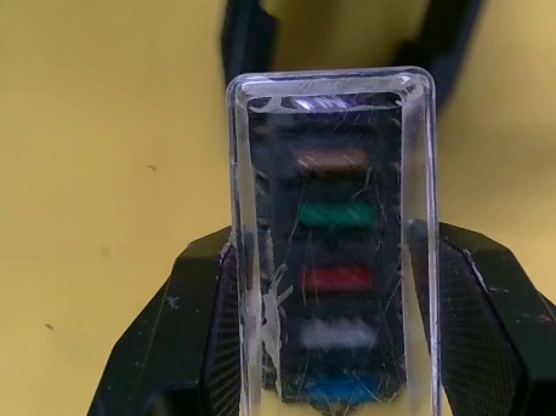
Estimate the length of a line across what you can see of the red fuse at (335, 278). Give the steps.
True span ~ 1.4 cm
Edges: (302, 278), (372, 278)
Span in pixels = 372 - 302 = 70 px
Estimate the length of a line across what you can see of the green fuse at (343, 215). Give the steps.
True span ~ 1.5 cm
Edges: (299, 215), (373, 215)
Span in pixels = 373 - 299 = 74 px
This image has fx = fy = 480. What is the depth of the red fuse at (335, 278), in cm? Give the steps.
Depth = focal length * true span / span in pixels = 480 * 1.4 / 70 = 9.6 cm
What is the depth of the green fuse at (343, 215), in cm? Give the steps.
Depth = focal length * true span / span in pixels = 480 * 1.5 / 74 = 9.7 cm
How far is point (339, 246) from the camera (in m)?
0.095
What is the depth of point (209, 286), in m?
0.071
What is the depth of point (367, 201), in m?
0.095
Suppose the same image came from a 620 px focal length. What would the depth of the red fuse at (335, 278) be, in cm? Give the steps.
Depth = focal length * true span / span in pixels = 620 * 1.4 / 70 = 12.4 cm
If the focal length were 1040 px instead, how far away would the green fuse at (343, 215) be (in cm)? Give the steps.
Depth = focal length * true span / span in pixels = 1040 * 1.5 / 74 = 21.1 cm
